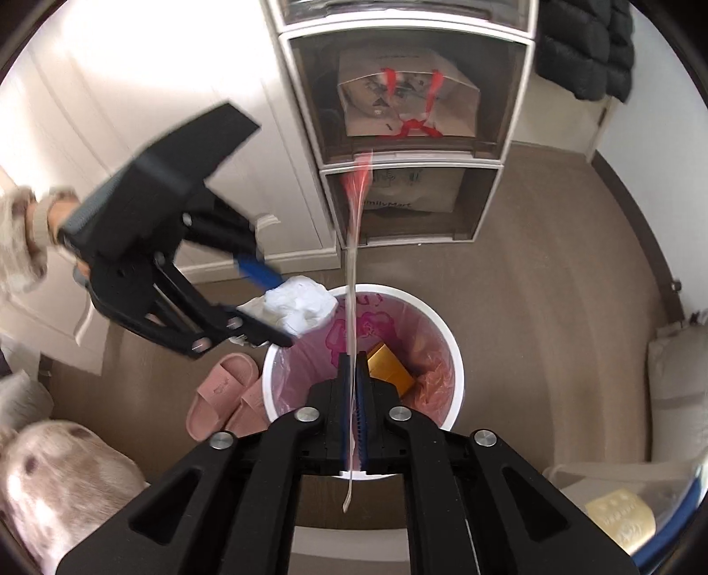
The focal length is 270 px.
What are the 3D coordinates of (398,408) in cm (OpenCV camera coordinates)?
(1.6, 3.5, 8.0)

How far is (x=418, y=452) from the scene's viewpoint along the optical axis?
0.061m

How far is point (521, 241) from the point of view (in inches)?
26.77

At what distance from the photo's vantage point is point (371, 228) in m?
0.733

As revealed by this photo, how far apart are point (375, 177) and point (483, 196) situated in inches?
10.40

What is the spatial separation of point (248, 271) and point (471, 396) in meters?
0.542

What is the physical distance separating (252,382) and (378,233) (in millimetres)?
506

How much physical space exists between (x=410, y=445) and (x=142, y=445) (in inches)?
35.85

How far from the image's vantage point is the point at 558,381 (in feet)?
1.646

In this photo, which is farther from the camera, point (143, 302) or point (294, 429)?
point (143, 302)

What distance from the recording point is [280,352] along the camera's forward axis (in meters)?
0.359

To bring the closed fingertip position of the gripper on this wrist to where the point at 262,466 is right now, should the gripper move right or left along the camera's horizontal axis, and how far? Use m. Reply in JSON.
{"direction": "left", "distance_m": 0.022}

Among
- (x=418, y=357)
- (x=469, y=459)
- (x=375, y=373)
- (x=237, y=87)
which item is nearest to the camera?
(x=469, y=459)

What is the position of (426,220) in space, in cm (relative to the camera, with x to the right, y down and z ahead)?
(21.5, -21.2, 70.7)

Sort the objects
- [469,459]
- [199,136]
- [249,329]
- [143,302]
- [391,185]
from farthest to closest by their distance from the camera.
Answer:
[391,185], [249,329], [143,302], [199,136], [469,459]

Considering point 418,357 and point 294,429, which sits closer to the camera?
point 294,429

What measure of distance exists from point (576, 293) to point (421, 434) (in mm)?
827

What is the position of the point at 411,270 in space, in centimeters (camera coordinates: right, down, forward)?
(16.2, -7.0, 69.0)

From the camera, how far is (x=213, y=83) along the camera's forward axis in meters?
0.255

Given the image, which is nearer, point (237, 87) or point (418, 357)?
point (237, 87)

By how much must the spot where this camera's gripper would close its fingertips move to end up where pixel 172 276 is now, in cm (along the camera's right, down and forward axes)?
(-10.2, -4.9, 0.3)

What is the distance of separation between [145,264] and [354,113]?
489mm

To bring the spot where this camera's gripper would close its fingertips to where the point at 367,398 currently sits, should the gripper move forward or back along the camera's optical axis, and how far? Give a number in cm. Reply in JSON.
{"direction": "back", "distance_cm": 4.1}

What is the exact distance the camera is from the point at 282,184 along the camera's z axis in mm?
458

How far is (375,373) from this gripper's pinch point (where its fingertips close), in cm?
35.0

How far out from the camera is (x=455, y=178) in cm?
59.6

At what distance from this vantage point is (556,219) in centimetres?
69.6
